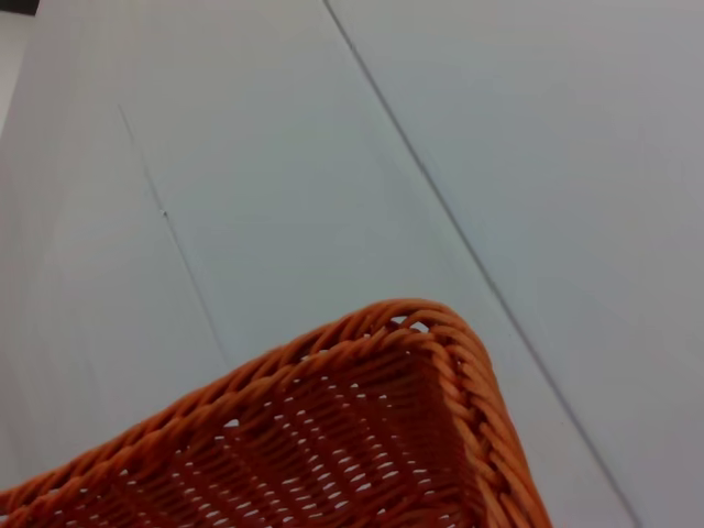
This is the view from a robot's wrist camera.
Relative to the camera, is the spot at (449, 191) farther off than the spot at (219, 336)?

no

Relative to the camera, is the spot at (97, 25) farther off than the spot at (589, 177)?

yes

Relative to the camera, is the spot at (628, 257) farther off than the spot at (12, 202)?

no

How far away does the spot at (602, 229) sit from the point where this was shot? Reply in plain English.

The distance from the camera to the spot at (602, 229) is 0.471 metres.

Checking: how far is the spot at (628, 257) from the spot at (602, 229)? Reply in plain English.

The Euclidean distance from the spot at (628, 257) to the spot at (602, 229) measures 0.027 metres.

